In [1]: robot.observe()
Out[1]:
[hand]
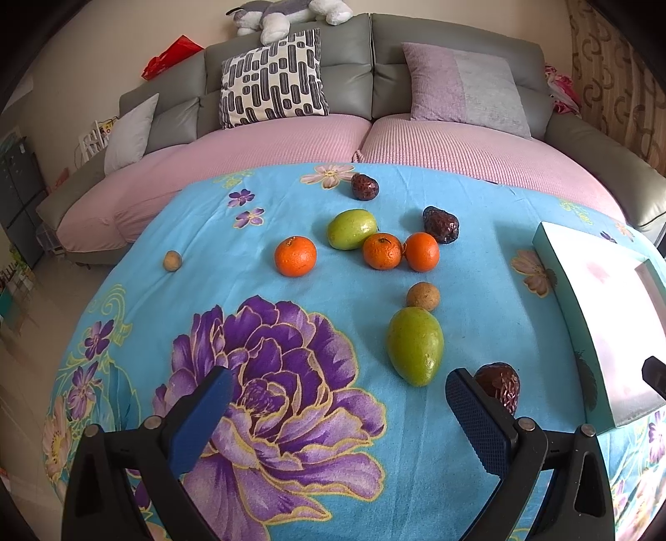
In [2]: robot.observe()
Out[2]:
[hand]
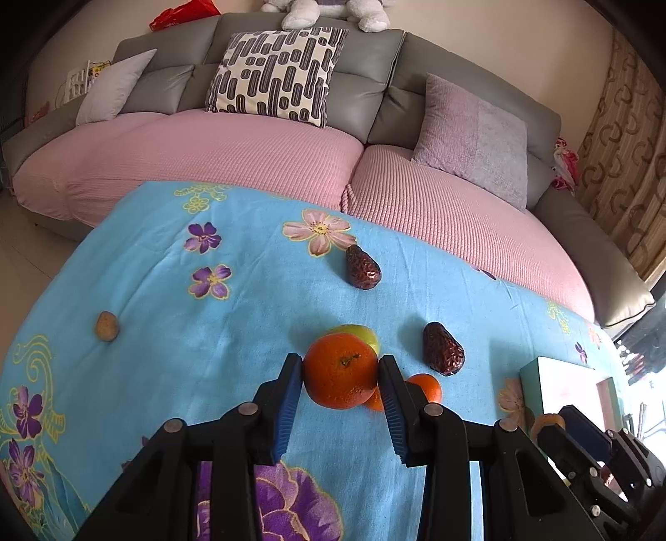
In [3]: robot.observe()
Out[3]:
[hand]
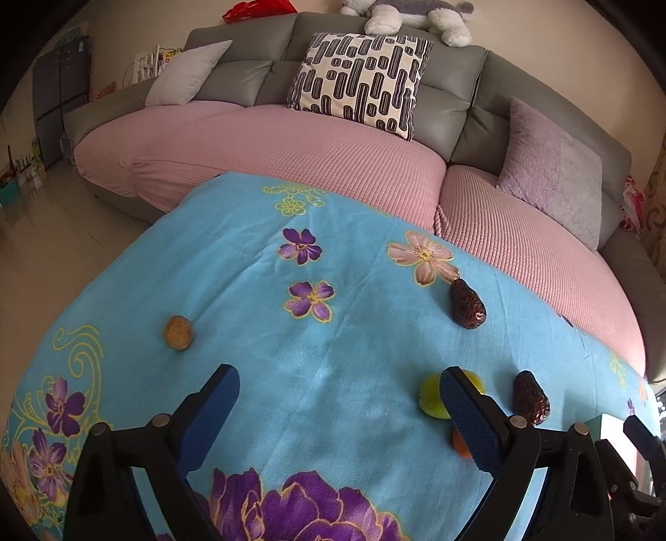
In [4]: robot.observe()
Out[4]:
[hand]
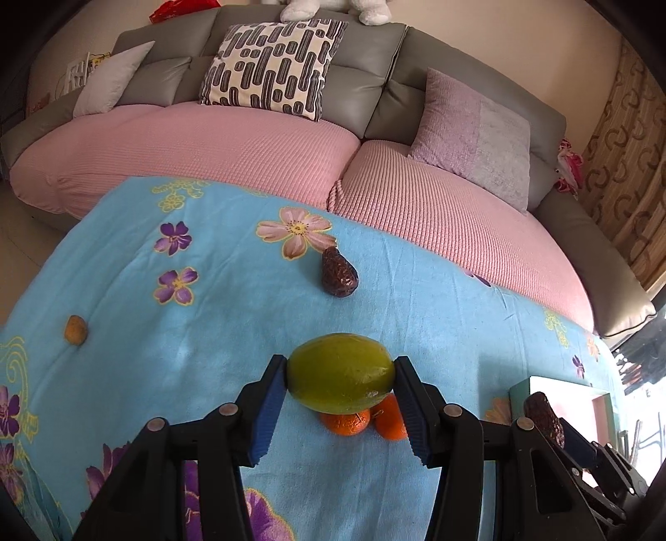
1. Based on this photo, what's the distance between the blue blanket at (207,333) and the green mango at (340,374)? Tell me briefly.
Estimated: 13.0 centimeters.
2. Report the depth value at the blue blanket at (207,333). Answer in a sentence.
The blue blanket at (207,333) sits about 18.1 centimeters away.
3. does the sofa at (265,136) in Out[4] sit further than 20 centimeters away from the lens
Yes.
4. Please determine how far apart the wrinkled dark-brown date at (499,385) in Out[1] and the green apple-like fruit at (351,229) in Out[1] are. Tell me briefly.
Close to 18.1 centimeters.
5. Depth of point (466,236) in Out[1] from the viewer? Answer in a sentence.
The depth is 25.4 centimeters.
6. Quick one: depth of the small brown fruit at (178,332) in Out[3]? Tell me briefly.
15.4 centimeters or so.
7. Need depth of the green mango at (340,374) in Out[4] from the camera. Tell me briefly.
About 10.0 centimeters from the camera.
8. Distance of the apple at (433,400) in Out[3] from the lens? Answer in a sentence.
It's roughly 15.9 centimeters from the lens.
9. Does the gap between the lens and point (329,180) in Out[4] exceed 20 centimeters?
Yes.
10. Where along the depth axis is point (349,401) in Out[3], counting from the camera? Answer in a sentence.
I'd say 16.6 centimeters.
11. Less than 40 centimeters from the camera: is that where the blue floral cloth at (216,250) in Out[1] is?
Yes.
